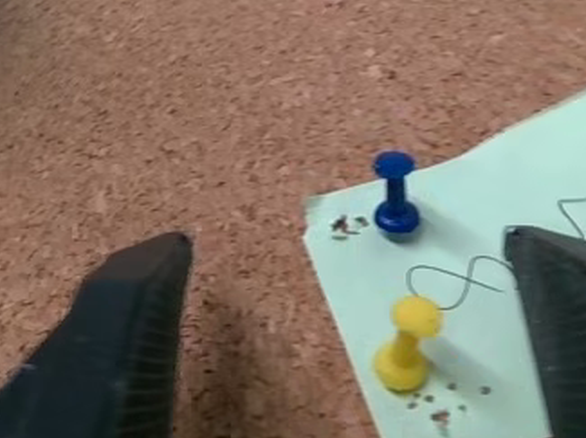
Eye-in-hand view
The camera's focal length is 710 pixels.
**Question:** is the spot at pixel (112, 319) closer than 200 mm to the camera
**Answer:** yep

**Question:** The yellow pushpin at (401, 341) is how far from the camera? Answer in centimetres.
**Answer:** 9.7

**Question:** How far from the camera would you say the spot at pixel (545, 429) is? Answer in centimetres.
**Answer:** 9.6

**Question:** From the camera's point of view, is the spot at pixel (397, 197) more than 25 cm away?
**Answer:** nope

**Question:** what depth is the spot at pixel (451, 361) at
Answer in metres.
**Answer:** 0.102

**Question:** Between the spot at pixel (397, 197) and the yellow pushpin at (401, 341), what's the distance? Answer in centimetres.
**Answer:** 2.5

